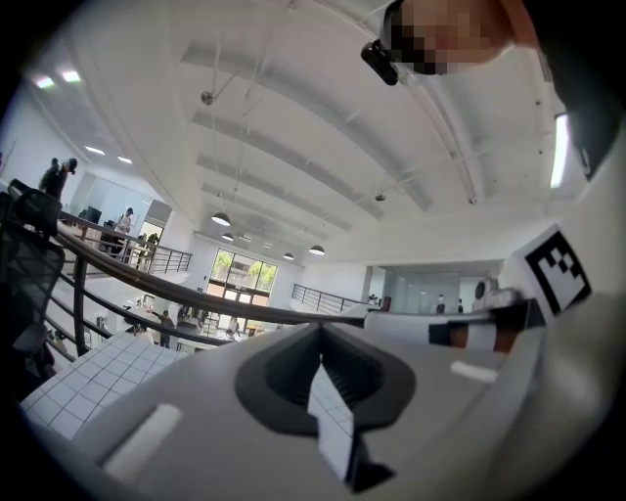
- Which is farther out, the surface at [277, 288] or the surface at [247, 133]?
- the surface at [277, 288]
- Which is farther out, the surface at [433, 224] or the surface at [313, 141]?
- the surface at [433, 224]
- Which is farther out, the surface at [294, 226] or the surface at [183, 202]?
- the surface at [294, 226]
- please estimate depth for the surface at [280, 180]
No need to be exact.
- 12 feet
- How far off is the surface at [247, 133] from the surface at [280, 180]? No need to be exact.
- 5 feet
